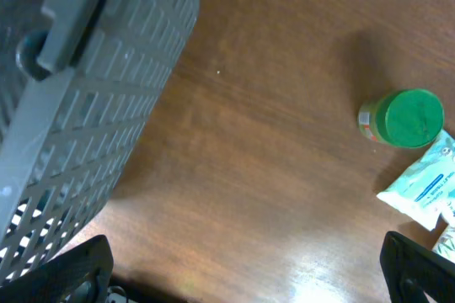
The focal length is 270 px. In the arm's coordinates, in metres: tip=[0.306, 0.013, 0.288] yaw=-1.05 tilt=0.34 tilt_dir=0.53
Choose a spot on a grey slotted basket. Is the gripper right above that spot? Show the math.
Grey slotted basket: at (77, 122)
Spot straight below the gripper: (248, 151)
Error right in the image ~ -0.110 m
Error up in the image ~ 0.042 m
Image right, in the arm's axes = (cos(yaw), sin(yaw)) = (cos(-1.05), sin(-1.05)) = (0.498, -0.867)
Image up, in the arm's axes = (-sin(yaw), cos(yaw)) = (0.867, 0.498)
Move = error right * image right + error up * image up = -0.110 * (0.498, -0.867) + 0.042 * (0.867, 0.498) = (-0.018, 0.116) m
New position = tip + move = (0.306, 0.013) + (-0.018, 0.116) = (0.288, 0.129) m
Length of the move = sqrt((-0.018)**2 + 0.116**2) = 0.117 m
Lined up (within 0.02 m)? 0.117 >= 0.02, so no
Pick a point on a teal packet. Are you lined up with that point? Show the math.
Teal packet: at (448, 167)
Spot straight below the gripper: (248, 151)
Error right in the image ~ 0.254 m
Error up in the image ~ -0.012 m
Image right, in the arm's axes = (cos(yaw), sin(yaw)) = (cos(-1.05), sin(-1.05)) = (0.498, -0.867)
Image up, in the arm's axes = (-sin(yaw), cos(yaw)) = (0.867, 0.498)
Move = error right * image right + error up * image up = 0.254 * (0.498, -0.867) + (-0.012) * (0.867, 0.498) = (0.116, -0.226) m
New position = tip + move = (0.306, 0.013) + (0.116, -0.226) = (0.422, -0.213) m
Length of the move = sqrt(0.116**2 + (-0.226)**2) = 0.254 m
Lined up (within 0.02 m)? 0.254 >= 0.02, so no
